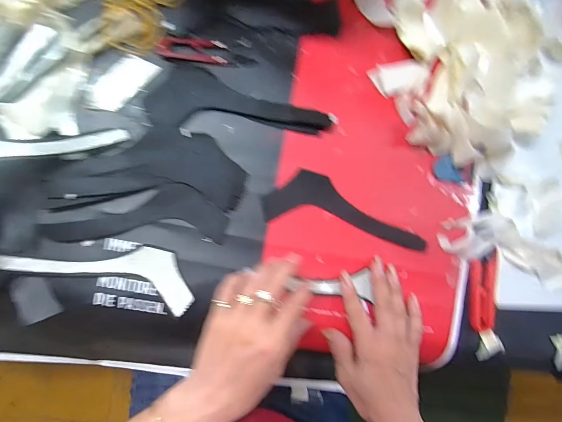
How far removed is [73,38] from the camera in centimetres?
29.5

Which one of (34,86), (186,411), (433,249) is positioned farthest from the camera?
(433,249)

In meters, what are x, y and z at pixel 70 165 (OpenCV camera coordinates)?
(-0.210, -0.044, 0.301)

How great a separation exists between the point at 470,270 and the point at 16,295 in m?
0.472

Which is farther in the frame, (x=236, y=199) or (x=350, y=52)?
(x=350, y=52)

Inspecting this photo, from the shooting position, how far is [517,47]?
363 mm

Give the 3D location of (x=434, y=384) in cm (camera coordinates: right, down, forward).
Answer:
(58.0, 66.6, 121.8)

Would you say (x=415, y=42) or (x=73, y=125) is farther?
(x=415, y=42)

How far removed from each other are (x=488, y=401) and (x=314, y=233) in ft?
3.993

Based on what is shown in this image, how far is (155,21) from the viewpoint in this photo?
12.89 inches

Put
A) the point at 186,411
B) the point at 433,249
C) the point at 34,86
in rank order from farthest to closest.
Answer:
the point at 433,249
the point at 34,86
the point at 186,411

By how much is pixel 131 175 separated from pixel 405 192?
296mm

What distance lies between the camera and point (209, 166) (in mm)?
329

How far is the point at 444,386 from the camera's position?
120.6 cm

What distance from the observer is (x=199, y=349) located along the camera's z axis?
0.860ft

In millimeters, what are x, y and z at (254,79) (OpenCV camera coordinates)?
(-31, -138, 346)

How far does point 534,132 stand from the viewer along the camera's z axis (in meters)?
0.385

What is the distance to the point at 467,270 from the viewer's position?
36.8 centimetres

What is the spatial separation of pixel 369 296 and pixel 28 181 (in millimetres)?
366

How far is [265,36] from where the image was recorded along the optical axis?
35.6 centimetres

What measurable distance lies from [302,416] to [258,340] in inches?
8.92

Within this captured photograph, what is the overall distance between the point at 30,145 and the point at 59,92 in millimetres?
65

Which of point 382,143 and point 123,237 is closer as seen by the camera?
point 123,237
